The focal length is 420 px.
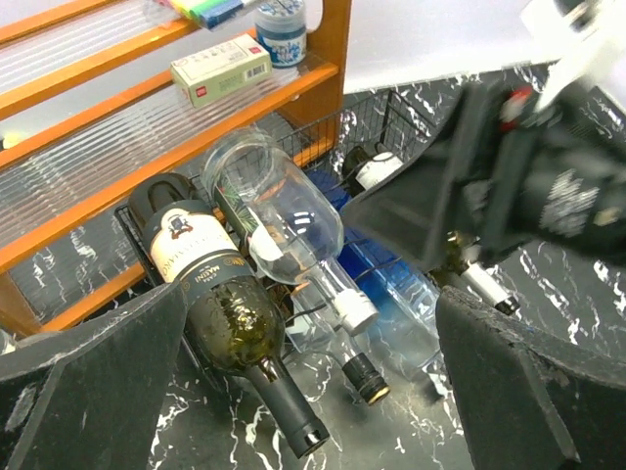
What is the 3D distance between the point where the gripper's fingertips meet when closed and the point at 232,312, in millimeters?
210

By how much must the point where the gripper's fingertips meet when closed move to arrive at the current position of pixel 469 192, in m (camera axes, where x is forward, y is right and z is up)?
(0.074, 0.085, 0.042)

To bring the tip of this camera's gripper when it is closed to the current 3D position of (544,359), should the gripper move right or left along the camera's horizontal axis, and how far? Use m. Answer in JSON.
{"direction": "right", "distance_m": 0.045}

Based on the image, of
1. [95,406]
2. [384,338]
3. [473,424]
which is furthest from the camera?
[384,338]

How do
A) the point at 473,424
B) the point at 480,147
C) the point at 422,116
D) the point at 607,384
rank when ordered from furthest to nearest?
the point at 422,116, the point at 480,147, the point at 473,424, the point at 607,384

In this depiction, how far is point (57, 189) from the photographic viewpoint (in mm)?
443

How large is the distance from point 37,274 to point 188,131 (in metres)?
0.283

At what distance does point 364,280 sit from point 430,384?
143 mm

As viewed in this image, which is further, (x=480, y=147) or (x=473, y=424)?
(x=480, y=147)

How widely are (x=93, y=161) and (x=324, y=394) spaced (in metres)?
0.366

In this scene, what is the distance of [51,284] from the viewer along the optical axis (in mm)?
546

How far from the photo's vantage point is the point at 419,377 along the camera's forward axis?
0.489 meters

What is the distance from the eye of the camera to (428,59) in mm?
789

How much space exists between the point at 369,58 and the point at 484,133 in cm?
61.3

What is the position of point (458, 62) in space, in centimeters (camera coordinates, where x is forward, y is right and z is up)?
(80.3, 27.7, 32.9)

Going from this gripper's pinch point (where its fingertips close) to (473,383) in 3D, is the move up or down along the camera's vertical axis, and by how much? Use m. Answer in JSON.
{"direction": "down", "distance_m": 0.021}

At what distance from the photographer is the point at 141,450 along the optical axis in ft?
0.374

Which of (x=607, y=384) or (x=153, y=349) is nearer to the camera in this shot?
(x=607, y=384)

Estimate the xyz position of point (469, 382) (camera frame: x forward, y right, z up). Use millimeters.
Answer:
(116, 43, -41)

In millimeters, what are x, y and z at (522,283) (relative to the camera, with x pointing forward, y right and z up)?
(559, 280, -65)

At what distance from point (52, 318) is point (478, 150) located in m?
0.530

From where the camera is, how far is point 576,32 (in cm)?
20.5

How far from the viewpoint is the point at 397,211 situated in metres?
0.250

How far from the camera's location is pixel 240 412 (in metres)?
0.465

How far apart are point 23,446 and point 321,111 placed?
617 millimetres

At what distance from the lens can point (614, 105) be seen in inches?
30.11

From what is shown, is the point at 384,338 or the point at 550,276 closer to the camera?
the point at 384,338
